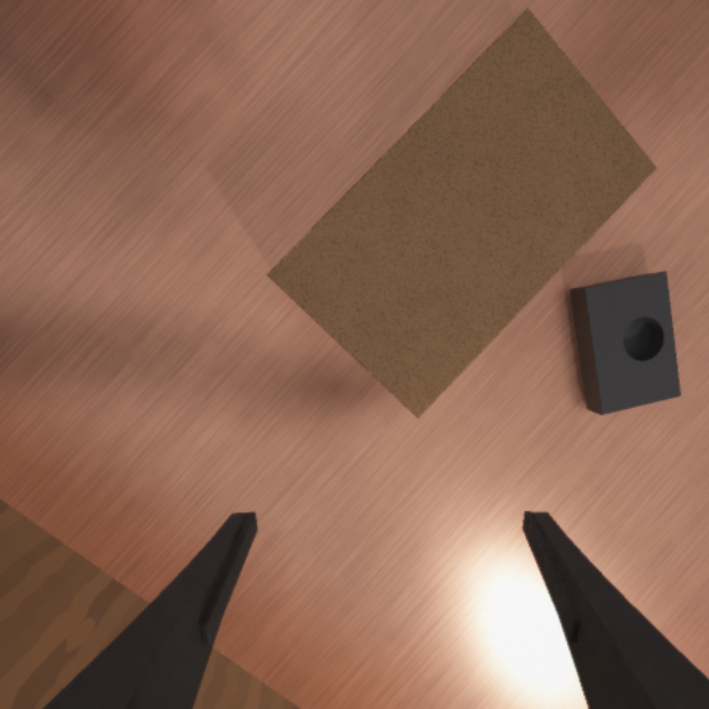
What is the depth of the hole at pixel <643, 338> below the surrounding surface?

0.4 inches

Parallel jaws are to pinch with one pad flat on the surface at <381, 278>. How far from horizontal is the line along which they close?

90°

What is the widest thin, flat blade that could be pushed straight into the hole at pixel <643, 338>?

1.0 inches

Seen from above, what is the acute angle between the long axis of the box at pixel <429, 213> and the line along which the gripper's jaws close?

46°

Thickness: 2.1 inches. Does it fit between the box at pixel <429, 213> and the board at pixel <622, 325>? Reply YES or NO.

NO

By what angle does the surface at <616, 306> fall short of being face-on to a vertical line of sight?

0°

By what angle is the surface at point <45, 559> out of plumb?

0°

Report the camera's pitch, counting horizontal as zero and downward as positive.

84°

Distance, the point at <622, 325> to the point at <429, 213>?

5.3 inches

